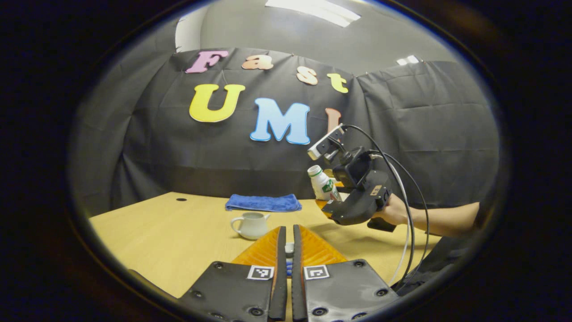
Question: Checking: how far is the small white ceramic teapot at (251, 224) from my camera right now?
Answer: 34.7 cm

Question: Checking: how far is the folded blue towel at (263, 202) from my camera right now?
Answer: 65.5 cm

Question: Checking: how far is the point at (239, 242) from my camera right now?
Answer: 32.3 cm

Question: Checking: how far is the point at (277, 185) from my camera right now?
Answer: 85.0 cm

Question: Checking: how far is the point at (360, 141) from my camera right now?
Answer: 101.6 cm

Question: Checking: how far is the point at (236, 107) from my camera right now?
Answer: 78.9 cm

